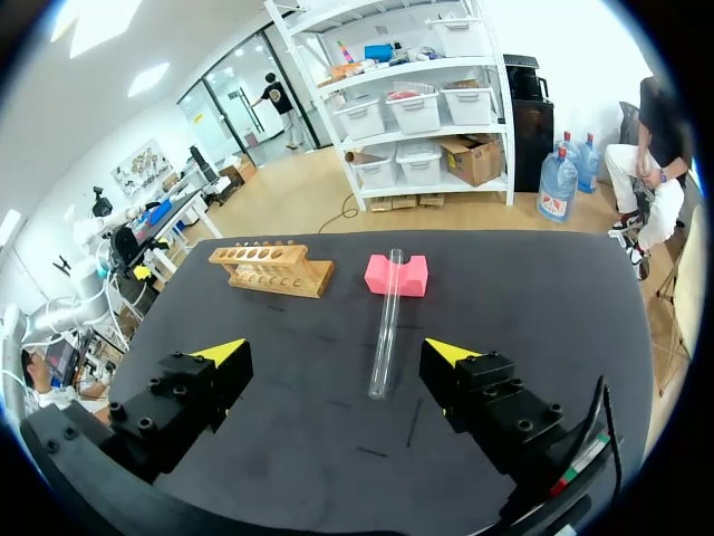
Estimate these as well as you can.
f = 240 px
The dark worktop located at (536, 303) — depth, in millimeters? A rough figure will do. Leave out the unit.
228
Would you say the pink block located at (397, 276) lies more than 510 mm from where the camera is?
No.
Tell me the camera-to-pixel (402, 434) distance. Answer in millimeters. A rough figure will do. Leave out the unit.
195
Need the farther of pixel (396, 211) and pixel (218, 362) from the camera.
pixel (396, 211)
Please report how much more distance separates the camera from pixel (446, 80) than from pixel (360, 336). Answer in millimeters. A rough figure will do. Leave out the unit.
894
